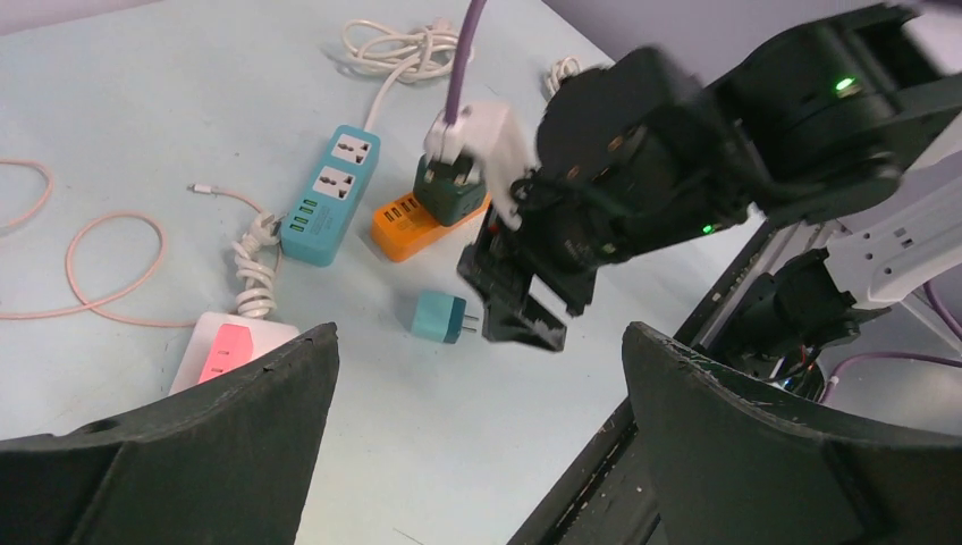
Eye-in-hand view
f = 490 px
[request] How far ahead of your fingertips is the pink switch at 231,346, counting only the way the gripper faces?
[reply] 93 millimeters along the approach axis.
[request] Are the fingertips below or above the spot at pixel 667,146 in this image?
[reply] In the image, the fingertips are below the spot at pixel 667,146.
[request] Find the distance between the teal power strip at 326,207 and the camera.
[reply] Its depth is about 470 millimeters.
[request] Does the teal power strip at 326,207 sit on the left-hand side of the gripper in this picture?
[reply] Yes
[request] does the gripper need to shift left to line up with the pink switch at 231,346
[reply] Yes
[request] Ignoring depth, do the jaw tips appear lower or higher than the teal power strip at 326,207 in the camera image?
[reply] In the camera image, the jaw tips appear lower than the teal power strip at 326,207.
